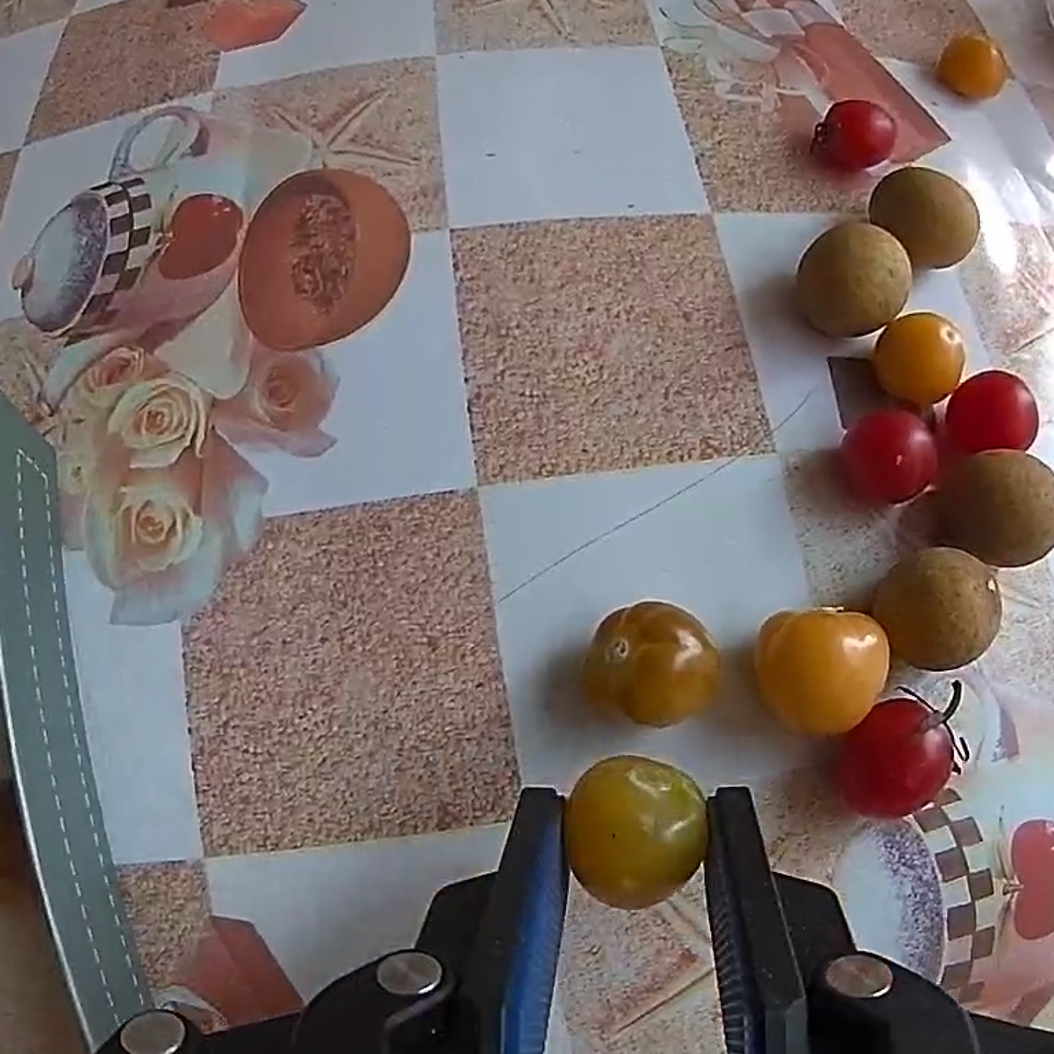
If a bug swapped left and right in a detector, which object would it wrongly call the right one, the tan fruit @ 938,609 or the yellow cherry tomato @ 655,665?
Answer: the yellow cherry tomato
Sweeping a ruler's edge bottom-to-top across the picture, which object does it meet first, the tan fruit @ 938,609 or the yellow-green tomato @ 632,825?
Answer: the yellow-green tomato
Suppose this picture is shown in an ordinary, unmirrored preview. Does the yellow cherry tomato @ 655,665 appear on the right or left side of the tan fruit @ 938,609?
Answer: left
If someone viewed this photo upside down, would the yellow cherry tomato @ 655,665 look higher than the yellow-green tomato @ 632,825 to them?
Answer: no
